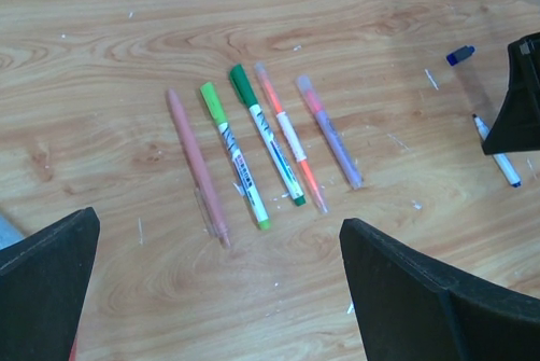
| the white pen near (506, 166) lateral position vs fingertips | 29.6 cm to the right |
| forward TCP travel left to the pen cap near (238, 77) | 23.4 cm |
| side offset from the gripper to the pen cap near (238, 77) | 1.3 cm to the right |
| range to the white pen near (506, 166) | 43.5 cm |
